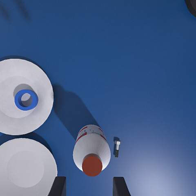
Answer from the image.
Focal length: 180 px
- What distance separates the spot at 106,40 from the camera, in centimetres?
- Depth: 42.3 cm.
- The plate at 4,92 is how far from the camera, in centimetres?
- Close to 41.2 cm.
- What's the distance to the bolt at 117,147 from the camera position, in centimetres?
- I'd say 42.1 cm.
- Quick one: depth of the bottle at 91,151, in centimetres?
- Approximately 28.6 cm.
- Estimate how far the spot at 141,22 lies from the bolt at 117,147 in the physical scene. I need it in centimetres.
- About 29.4 cm, straight-line.
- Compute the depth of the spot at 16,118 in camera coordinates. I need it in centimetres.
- Close to 41.4 cm.
